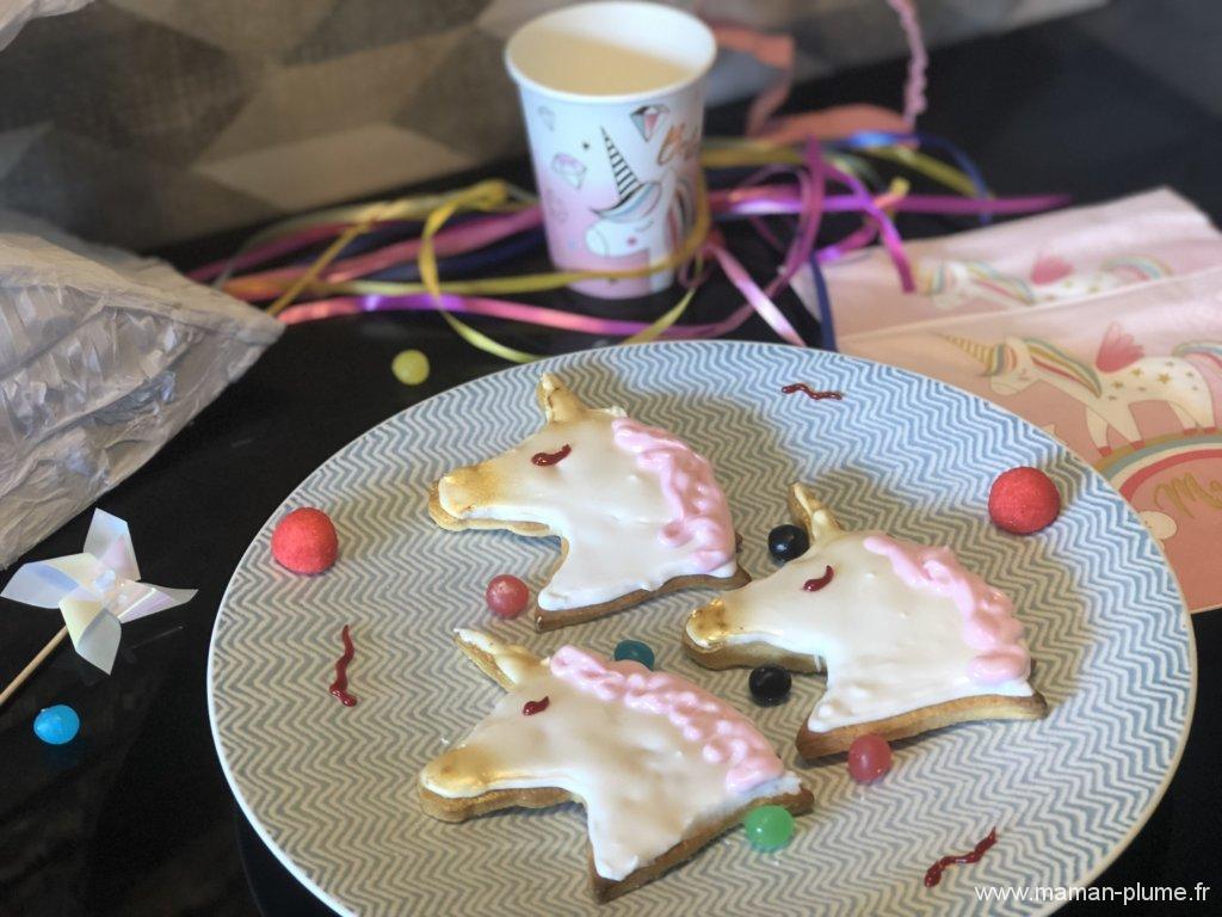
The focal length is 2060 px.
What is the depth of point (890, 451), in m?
0.615
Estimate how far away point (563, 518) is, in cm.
58.7
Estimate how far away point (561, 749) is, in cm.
53.4
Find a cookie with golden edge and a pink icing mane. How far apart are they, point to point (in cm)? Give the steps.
Cookie with golden edge: at (610, 759), depth ≈ 53.2 cm
Pink icing mane: at (678, 709), depth ≈ 54.1 cm
Gap in the image plane ≈ 2.1 cm
Depth gap = 54.1 - 53.2 = 0.9 cm
Total distance = sqrt(gap in the image plane^2 + depth gap^2) = sqrt(2.1^2 + 0.9^2) = 2.3 cm
